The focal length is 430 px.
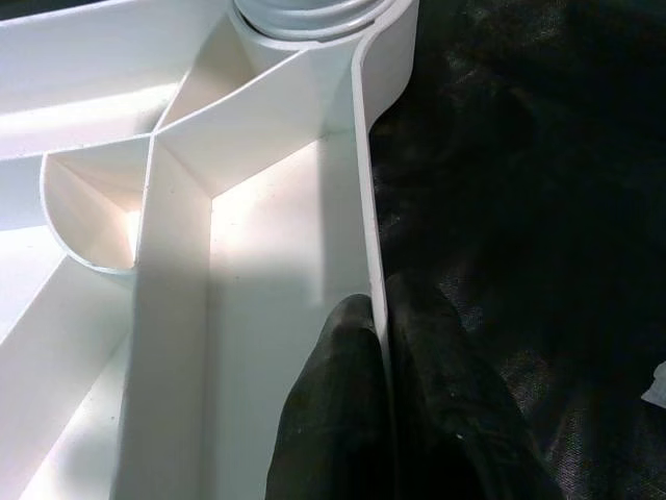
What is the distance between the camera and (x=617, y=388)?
10.6 centimetres

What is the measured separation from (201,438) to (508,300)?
0.309ft

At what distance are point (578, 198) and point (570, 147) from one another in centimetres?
1.7

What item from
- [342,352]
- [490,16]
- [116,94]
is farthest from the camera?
[116,94]

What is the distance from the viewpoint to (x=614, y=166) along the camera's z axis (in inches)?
4.89

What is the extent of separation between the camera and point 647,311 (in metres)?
0.111

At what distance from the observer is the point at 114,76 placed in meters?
0.180

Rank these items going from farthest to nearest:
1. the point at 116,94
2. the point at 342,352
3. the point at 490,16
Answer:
the point at 116,94 > the point at 490,16 > the point at 342,352

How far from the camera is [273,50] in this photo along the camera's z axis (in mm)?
127

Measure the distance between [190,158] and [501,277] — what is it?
10.6cm

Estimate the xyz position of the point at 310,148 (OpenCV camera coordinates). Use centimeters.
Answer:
(-0.9, -3.7, 15.1)

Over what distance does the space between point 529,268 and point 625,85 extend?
0.067 m

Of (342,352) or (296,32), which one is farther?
(296,32)

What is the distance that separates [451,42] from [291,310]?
10.9 centimetres

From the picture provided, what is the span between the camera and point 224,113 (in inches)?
5.29

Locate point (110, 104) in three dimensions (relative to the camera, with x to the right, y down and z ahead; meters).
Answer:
(-0.099, -0.065, 0.185)

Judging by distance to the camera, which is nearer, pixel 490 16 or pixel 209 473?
pixel 209 473

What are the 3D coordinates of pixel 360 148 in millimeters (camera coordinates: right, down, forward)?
(7, -28, 113)

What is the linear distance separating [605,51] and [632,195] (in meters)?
0.049

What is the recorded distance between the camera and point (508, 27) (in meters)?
0.143

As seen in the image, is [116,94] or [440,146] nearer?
[440,146]

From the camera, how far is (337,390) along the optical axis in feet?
0.201

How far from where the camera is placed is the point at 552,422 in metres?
0.104
